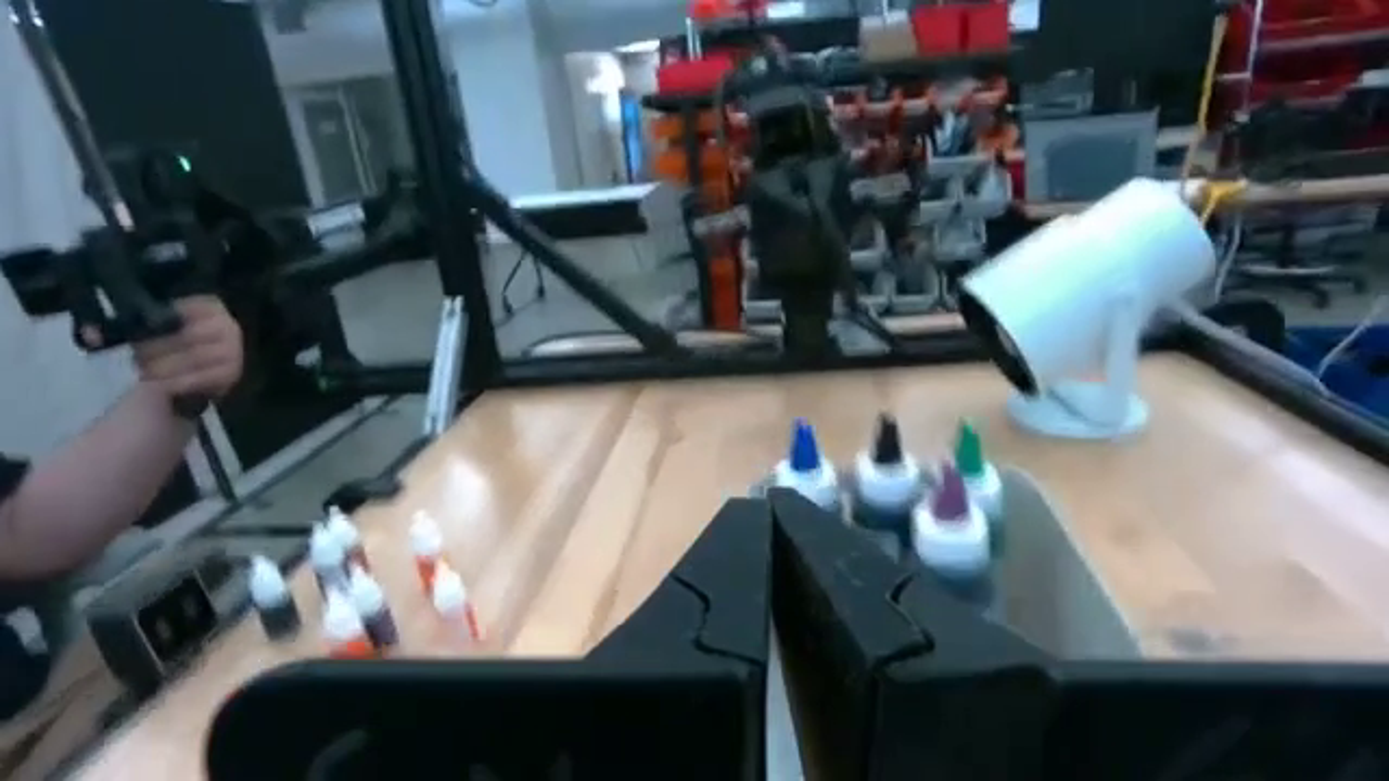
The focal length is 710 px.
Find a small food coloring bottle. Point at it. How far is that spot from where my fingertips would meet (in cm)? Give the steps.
Where the fingertips would meet: pixel (765, 514), depth ≈ 10.9 cm
Small food coloring bottle: pixel (272, 597), depth ≈ 40.1 cm
Ahead = object depth − fingertip depth = 40.1 − 10.9 = 29.2 cm
Right of the fingertips ≈ -25.4 cm
Down from the fingertips ≈ 9.8 cm
Straight-line distance = √(ahead² + right² + down²) = √(29.2² + (-25.4)² + 9.8²) = 39.9 cm
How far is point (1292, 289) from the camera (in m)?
3.151
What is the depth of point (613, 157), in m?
4.602
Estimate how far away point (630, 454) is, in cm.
60.0
